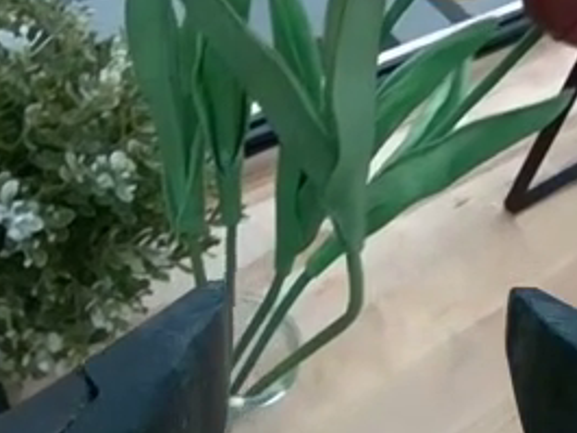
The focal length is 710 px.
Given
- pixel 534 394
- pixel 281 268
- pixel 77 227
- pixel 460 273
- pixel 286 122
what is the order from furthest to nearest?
pixel 460 273 > pixel 77 227 > pixel 281 268 > pixel 286 122 > pixel 534 394

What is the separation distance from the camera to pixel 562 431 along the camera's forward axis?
0.09 metres

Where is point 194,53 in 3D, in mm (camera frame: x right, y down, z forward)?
(-28, -50, 215)

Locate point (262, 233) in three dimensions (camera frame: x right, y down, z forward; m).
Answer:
(-0.017, 0.011, 0.464)

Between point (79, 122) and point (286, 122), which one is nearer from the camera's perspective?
point (286, 122)

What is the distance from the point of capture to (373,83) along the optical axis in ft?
0.65

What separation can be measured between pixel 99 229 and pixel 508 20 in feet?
1.45

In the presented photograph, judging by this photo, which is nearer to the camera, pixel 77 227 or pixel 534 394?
pixel 534 394

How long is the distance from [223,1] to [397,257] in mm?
307

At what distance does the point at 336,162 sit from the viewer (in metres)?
0.20

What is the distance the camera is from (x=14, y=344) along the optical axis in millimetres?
271

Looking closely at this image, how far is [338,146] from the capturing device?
0.643 feet

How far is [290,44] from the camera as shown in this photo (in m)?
0.22

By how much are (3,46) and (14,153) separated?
42mm

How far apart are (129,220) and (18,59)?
7.1cm

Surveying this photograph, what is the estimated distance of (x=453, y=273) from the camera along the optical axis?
18.13 inches

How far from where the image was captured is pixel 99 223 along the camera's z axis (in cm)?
28.6

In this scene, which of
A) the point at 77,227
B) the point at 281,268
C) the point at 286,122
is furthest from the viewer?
the point at 77,227

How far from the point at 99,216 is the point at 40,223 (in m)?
0.04

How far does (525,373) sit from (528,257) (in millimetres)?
396

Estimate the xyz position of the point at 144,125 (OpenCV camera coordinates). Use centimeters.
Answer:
(-5.7, -3.6, 28.1)

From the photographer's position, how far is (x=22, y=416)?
6.6 cm

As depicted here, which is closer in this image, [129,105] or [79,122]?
[79,122]
